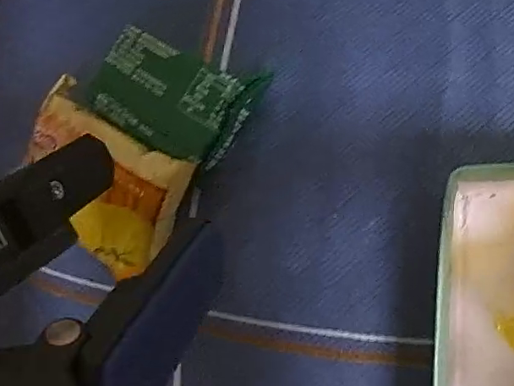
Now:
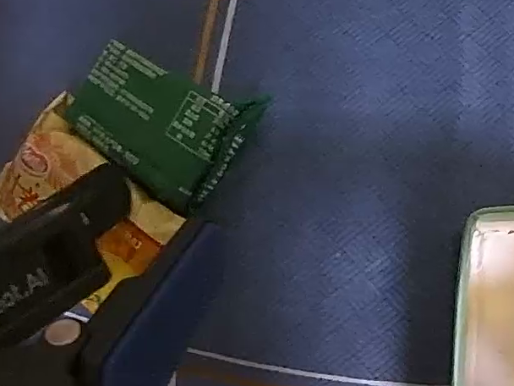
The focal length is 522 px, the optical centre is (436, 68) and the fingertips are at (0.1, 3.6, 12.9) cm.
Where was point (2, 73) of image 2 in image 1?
[18, 60]
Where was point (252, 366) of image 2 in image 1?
[253, 323]
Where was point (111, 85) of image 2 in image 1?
[127, 65]
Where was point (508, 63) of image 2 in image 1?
[492, 41]
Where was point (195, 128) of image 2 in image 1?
[205, 101]
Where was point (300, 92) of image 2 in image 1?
[301, 69]
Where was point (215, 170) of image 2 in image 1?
[222, 140]
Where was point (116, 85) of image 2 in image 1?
[132, 66]
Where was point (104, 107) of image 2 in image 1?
[120, 86]
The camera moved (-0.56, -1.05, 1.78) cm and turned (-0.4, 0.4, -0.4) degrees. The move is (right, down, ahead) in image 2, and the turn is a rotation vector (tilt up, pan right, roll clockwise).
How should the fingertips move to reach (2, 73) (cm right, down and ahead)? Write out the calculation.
In image 1: (18, 60)
Lens distortion: too large to triangulate
Depth by eye ≈ 20.5 cm
Right of the camera ≈ -23.0 cm
Down from the camera ≈ 0.2 cm
Offset = (right, down, depth) - fingertips = (-23.0, 0.2, 20.5) - (0.1, 3.6, 12.9) = (-23.1, -3.4, 7.6) cm
Between the fingers? no
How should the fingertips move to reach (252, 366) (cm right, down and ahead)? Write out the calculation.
In image 1: (253, 323)
Lens distortion: too large to triangulate
Depth by eye ≈ 15.1 cm
Right of the camera ≈ -6.4 cm
Down from the camera ≈ 10.3 cm
Offset = (right, down, depth) - fingertips = (-6.4, 10.3, 15.1) - (0.1, 3.6, 12.9) = (-6.5, 6.7, 2.2) cm
Between the fingers? no
